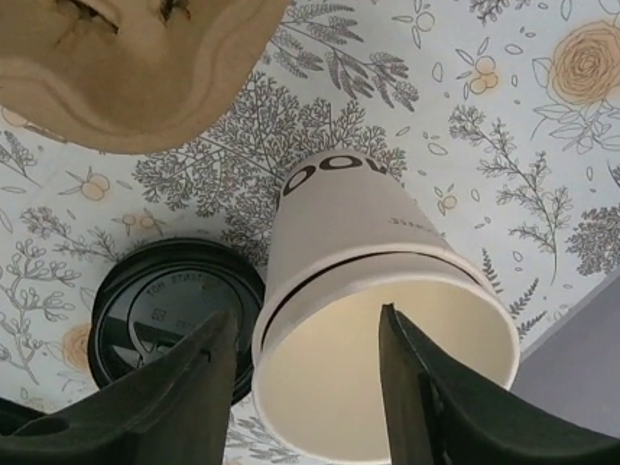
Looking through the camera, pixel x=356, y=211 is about 208 mm away.
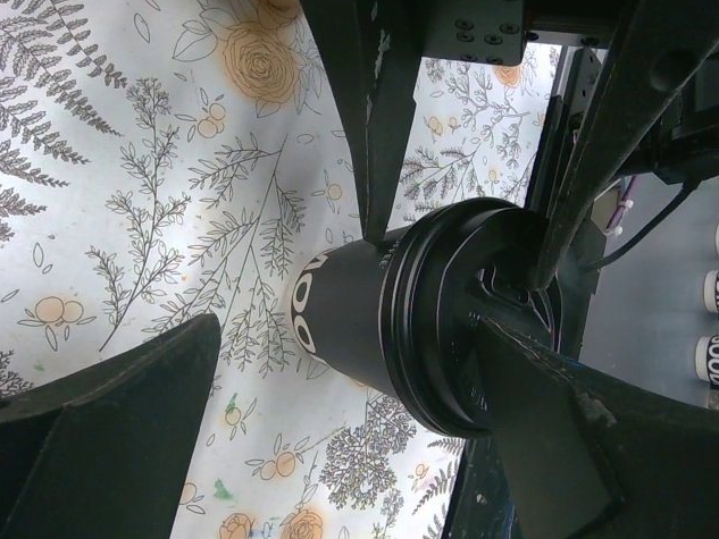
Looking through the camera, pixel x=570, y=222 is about 137 mm away.
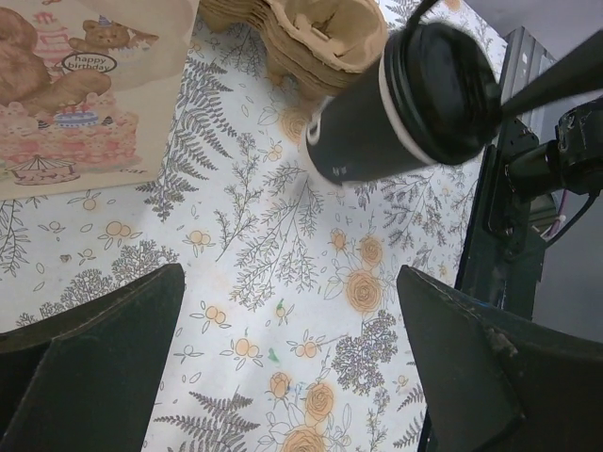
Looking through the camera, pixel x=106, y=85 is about 163 mm away.
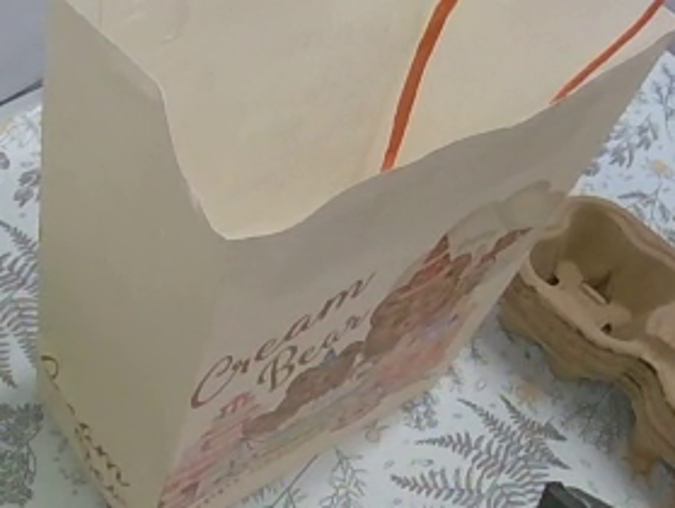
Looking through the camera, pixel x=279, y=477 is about 513 mm away.
